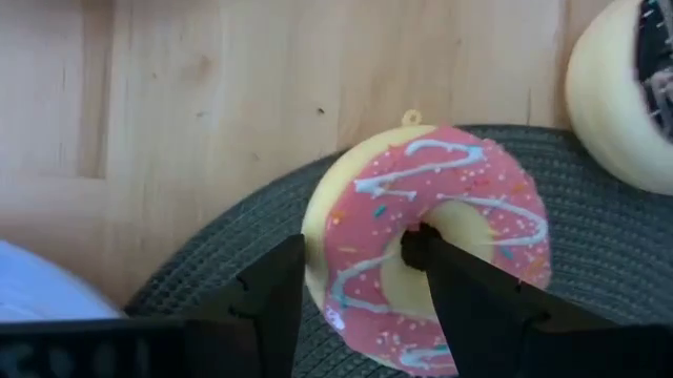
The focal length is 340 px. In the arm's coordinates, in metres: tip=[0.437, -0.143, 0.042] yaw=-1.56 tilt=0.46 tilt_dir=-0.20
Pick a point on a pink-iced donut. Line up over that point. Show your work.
Pink-iced donut: pixel (442, 200)
Going straight down, the gripper lands at: (371, 252)
Error right in the picture ~ 0.022 m
Error up in the picture ~ 0.017 m
Picture right, in the arm's axes = (cos(yaw), sin(yaw)) = (cos(-1.56), sin(-1.56)) = (0.011, -1.000)
Picture up, in the arm's axes = (-sin(yaw), cos(yaw)) = (1.000, 0.011)
Move = error right * picture right + error up * picture up = 0.022 * (0.011, -1.000) + 0.017 * (1.000, 0.011) = (0.017, -0.022) m
New position = tip + move = (0.437, -0.143) + (0.017, -0.022) = (0.454, -0.165) m
Length of the move = sqrt(0.017**2 + (-0.022)**2) = 0.028 m
Lined up already (within 0.02 m)? 0.028 >= 0.02, so no
